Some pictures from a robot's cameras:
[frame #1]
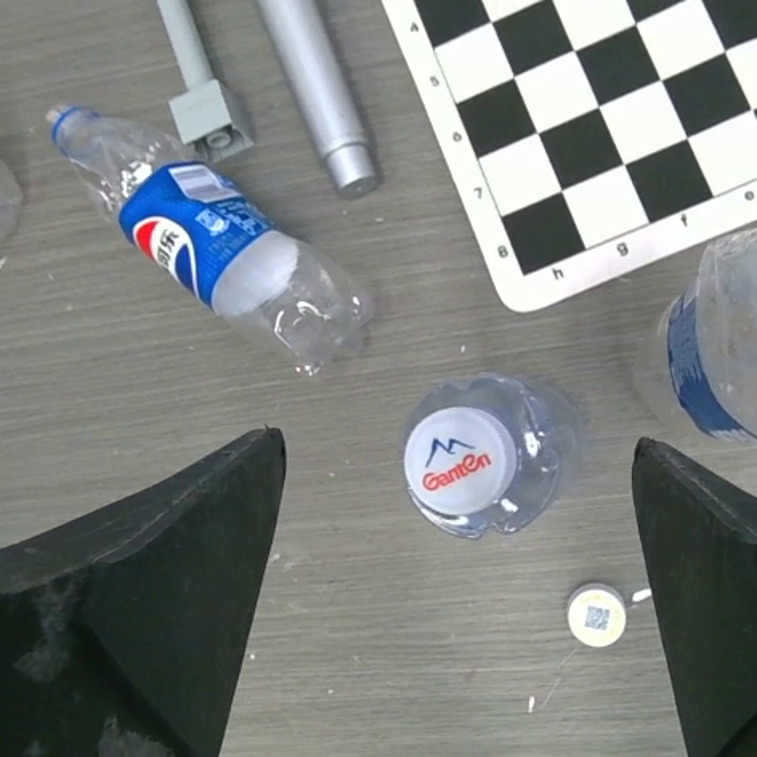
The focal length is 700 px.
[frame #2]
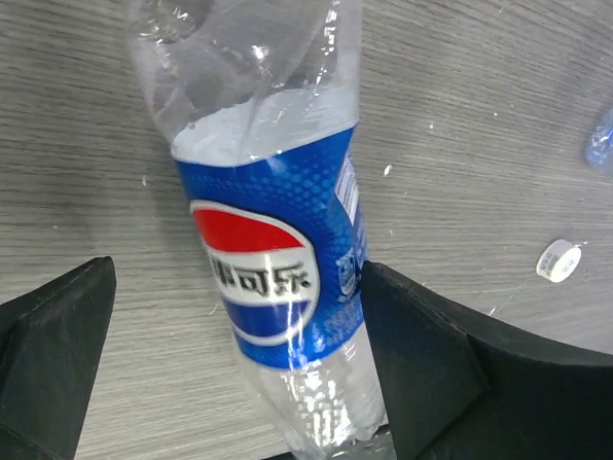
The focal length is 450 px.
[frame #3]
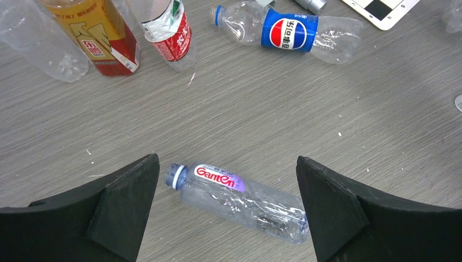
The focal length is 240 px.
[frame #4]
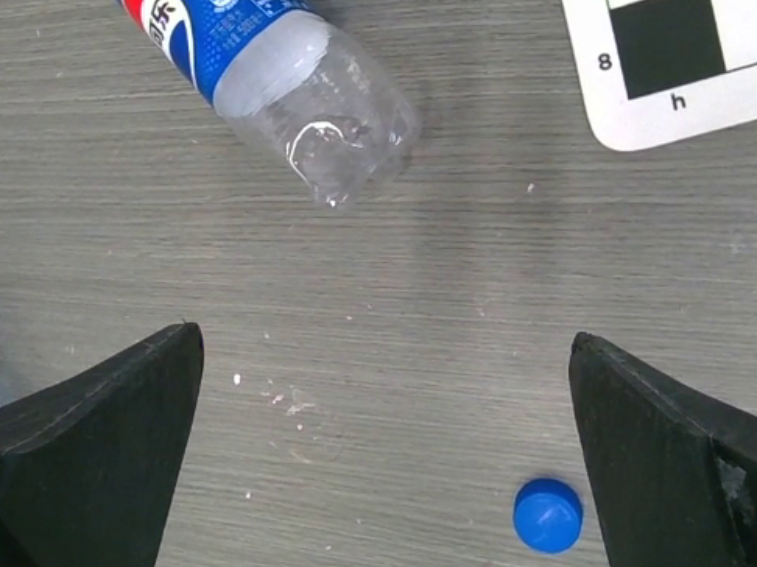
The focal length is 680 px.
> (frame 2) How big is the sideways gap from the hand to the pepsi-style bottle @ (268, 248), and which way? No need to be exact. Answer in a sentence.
The sideways correction needed to align the end effector with the pepsi-style bottle @ (268, 248) is 10 millimetres right.
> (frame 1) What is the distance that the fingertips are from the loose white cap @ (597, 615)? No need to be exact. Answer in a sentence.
The distance separating the loose white cap @ (597, 615) from the fingertips is 242 millimetres.
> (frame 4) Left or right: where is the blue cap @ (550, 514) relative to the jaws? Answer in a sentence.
To reach the blue cap @ (550, 514), the hand has to go right.
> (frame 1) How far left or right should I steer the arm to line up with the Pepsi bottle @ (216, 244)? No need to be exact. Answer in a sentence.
In the left-right direction, the Pepsi bottle @ (216, 244) is displaced from the claw by 126 millimetres left.
